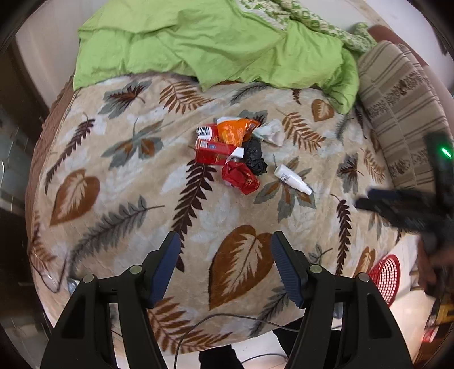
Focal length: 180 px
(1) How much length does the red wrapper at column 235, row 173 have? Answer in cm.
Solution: 8.3 cm
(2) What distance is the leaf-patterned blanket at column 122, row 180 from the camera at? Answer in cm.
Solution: 30.4 cm
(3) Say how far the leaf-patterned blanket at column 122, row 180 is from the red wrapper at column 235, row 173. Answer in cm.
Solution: 22.7 cm
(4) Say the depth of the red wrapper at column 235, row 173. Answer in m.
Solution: 0.326 m
